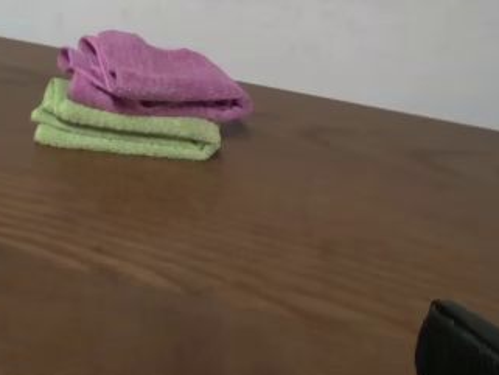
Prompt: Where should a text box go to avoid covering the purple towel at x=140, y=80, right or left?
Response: right

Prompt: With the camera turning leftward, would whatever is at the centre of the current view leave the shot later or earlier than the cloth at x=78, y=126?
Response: earlier

